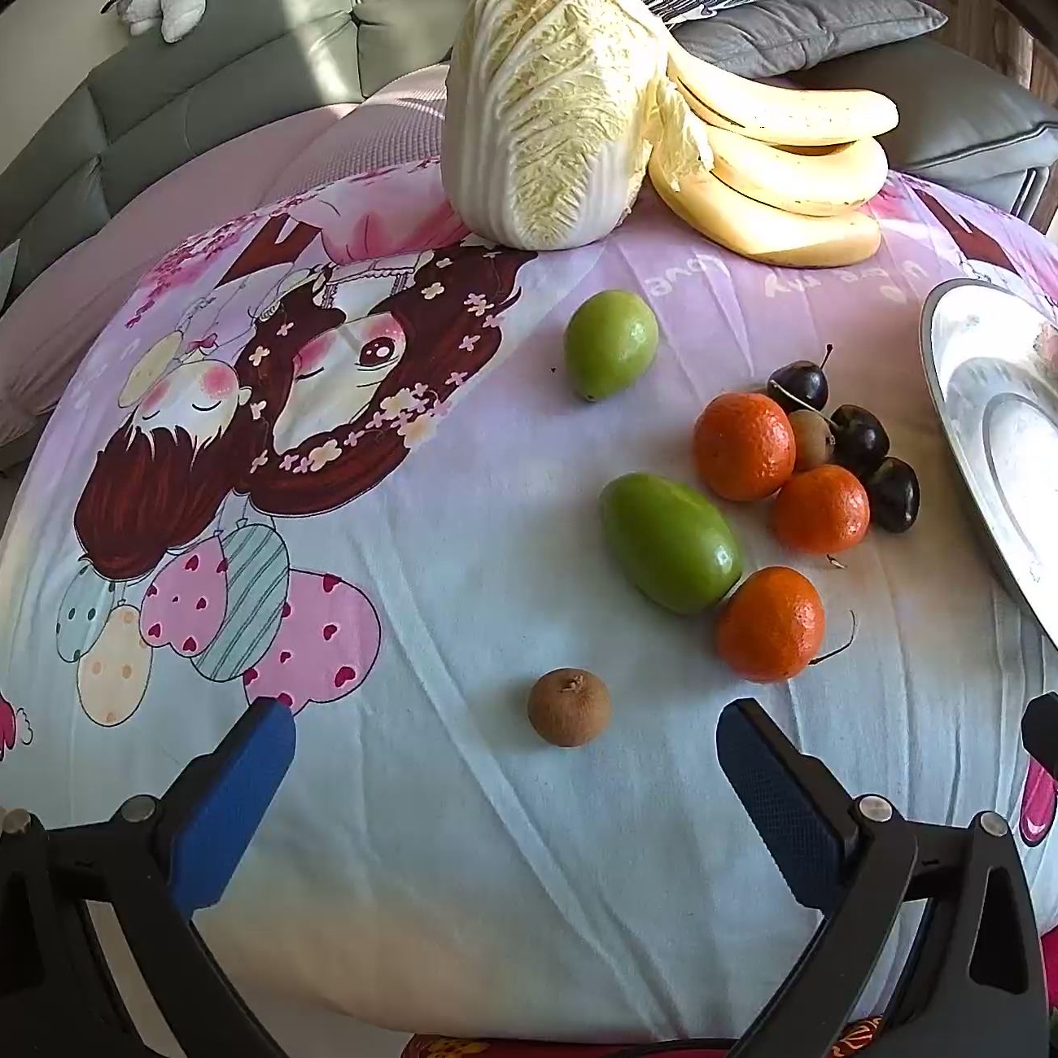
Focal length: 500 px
Measured side to side, is the small brown fruit at [570, 699] larger than 5 cm? Answer yes or no.
No.
